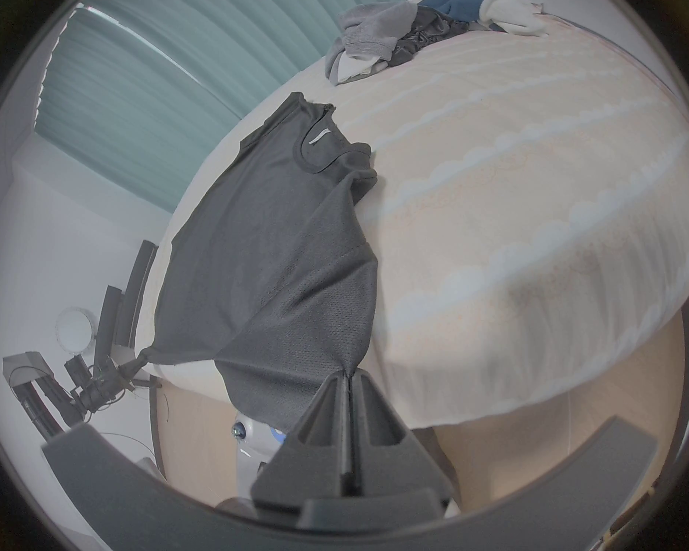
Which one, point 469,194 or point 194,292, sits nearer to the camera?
point 469,194

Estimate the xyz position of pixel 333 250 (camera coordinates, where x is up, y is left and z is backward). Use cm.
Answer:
(1.6, 0.8, -12.6)

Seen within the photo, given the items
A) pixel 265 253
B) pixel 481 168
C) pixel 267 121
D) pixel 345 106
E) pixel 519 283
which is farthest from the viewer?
pixel 267 121

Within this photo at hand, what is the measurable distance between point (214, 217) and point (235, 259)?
170 mm

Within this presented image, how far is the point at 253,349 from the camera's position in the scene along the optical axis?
0.141m

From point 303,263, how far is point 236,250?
14.2 cm

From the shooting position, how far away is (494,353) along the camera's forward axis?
0.251 ft

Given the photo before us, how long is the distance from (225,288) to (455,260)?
239 millimetres

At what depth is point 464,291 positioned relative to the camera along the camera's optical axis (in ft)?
0.298

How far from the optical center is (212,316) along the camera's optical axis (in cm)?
20.9

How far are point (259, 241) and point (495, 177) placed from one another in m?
0.221

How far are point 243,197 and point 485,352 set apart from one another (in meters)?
0.337

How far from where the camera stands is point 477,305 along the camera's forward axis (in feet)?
0.282

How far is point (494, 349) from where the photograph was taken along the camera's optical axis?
7.7 cm

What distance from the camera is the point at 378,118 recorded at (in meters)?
0.177

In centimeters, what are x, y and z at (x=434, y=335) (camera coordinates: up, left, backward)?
(-3.2, -4.8, -9.4)

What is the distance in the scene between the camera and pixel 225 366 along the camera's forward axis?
0.159 m

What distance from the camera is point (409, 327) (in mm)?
102

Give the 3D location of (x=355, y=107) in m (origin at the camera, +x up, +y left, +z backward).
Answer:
(0.232, -0.016, -0.211)

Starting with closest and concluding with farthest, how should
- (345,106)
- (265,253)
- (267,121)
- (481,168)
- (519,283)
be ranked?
(519,283)
(481,168)
(265,253)
(345,106)
(267,121)

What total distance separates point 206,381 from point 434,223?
300mm

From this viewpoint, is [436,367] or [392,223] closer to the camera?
[436,367]

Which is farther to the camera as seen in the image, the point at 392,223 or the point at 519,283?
the point at 392,223
